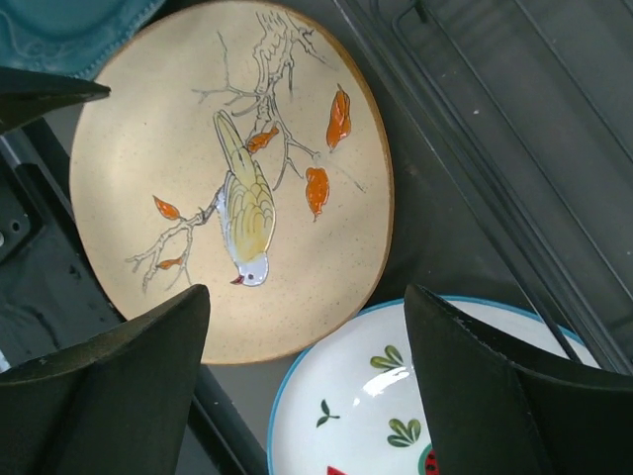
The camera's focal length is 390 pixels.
By my estimate, point [216, 317] is 23.8 centimetres from the camera.
The distance between the lens and point [479, 56] is 19.2 centimetres.
The distance between the lens and point [513, 340] is 9.2 centimetres.
The distance separating point [202, 226] and point [513, 340] is roughly 19.1 centimetres.
Point [239, 30] has a depth from the camera of 20.5 centimetres.
Measured in 3D, the distance from point [239, 30] to point [136, 377] is 18.6 centimetres.
The camera sees point [202, 226] at a depth of 23.9 centimetres.
